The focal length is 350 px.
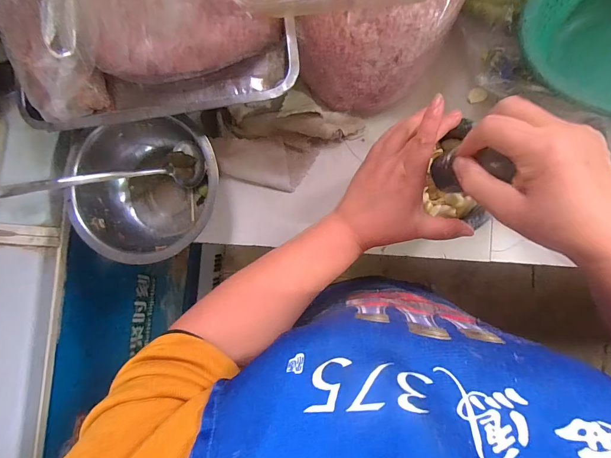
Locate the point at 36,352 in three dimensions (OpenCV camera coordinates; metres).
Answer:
(-0.407, 0.188, 0.545)

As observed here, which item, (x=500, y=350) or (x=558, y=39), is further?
(x=558, y=39)

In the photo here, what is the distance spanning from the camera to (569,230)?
0.239 metres

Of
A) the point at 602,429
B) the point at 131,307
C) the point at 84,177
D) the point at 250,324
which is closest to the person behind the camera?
the point at 602,429

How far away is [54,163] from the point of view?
0.561 m

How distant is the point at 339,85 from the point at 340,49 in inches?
2.09

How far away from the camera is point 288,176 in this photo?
557 millimetres

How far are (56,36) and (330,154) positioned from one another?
354 mm

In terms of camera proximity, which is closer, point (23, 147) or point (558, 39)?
point (558, 39)

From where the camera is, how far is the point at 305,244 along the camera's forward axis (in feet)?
1.167

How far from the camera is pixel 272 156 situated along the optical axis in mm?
556

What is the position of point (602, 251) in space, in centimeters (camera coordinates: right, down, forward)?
(20.3, 1.5, 23.5)

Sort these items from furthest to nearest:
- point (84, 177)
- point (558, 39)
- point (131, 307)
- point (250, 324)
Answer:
point (131, 307) > point (84, 177) > point (558, 39) > point (250, 324)

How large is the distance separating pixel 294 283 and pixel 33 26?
40.0 cm

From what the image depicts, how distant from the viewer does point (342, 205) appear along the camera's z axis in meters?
0.393

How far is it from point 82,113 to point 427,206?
0.459m

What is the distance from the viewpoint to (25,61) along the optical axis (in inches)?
16.37

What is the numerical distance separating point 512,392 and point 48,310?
24.93 inches

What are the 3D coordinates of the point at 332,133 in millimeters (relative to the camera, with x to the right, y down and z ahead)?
(41, -142, 523)

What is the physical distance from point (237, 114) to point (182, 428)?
1.478ft

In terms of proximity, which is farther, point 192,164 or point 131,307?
point 131,307

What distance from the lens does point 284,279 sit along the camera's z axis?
1.138ft

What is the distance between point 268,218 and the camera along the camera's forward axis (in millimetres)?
567
